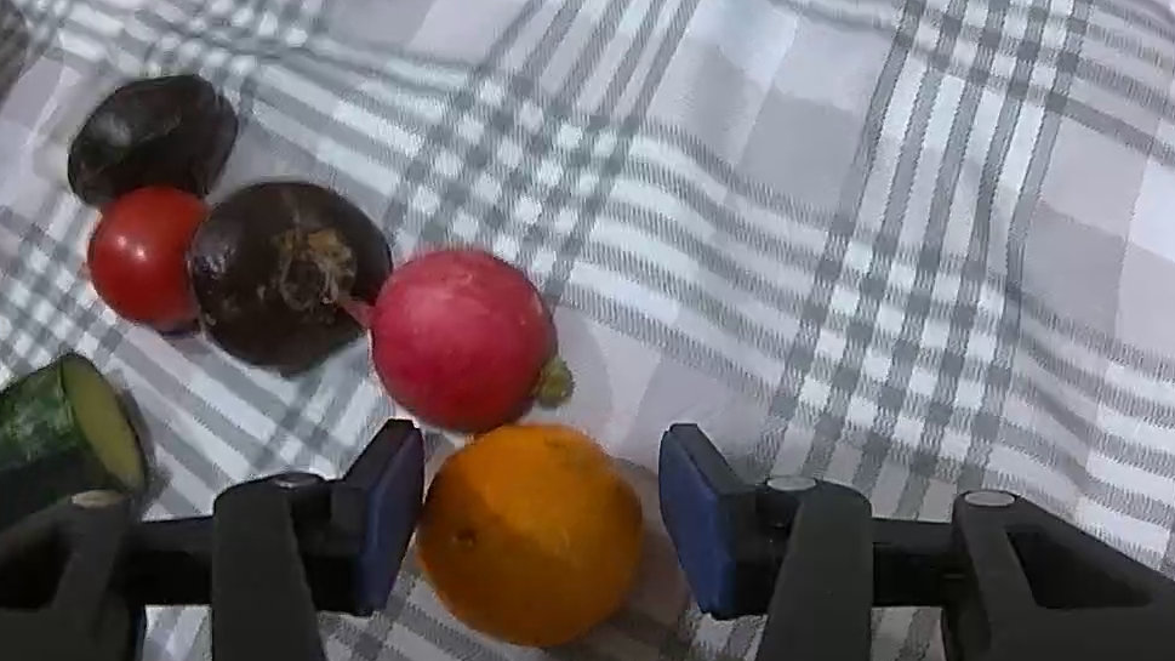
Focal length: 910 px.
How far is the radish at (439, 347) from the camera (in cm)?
17.5
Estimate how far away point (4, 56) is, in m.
0.259
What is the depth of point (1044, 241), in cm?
18.4
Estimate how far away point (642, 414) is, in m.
0.180
